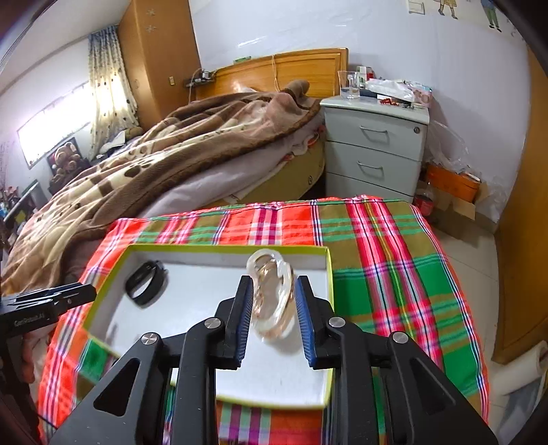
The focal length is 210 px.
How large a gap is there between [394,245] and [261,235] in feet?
0.559

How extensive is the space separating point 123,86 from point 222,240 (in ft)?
8.422

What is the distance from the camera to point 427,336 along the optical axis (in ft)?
0.461

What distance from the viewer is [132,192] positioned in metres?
0.452

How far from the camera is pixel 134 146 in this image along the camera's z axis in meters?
1.008

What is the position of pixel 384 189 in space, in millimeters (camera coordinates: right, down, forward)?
(429, -154, 717)

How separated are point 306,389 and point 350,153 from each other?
0.771 m

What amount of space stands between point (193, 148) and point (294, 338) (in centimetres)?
55.7

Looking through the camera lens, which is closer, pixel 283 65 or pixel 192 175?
pixel 192 175

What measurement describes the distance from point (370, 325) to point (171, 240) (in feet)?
0.931

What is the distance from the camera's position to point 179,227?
1.043 ft

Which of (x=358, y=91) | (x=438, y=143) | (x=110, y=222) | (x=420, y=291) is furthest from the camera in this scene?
(x=438, y=143)

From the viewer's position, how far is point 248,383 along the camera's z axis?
0.144 m

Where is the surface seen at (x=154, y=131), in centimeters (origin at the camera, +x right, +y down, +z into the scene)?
(-71.2, -59.2, 102.5)

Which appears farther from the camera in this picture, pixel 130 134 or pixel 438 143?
pixel 130 134

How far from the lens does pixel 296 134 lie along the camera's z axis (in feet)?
2.249

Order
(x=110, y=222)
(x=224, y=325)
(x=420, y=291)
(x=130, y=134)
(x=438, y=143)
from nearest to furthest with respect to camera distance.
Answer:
(x=224, y=325) < (x=420, y=291) < (x=110, y=222) < (x=438, y=143) < (x=130, y=134)

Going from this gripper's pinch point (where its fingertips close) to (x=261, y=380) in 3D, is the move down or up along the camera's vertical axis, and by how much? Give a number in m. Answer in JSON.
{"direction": "down", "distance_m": 0.091}

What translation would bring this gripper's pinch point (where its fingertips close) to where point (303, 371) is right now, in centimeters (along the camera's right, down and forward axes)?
(2.5, 8.3, 1.8)

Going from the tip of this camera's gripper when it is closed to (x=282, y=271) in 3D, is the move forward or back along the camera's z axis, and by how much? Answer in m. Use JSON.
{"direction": "forward", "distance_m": 0.057}

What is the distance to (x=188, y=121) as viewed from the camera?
3.418ft

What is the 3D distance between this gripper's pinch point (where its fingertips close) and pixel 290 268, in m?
0.053

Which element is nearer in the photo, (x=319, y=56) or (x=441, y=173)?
(x=441, y=173)

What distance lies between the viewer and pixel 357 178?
2.511 feet

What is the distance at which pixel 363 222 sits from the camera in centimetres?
26.8

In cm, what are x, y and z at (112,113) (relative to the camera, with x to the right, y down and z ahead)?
(-180.0, -131.2, 157.2)

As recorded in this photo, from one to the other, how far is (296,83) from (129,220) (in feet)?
2.754
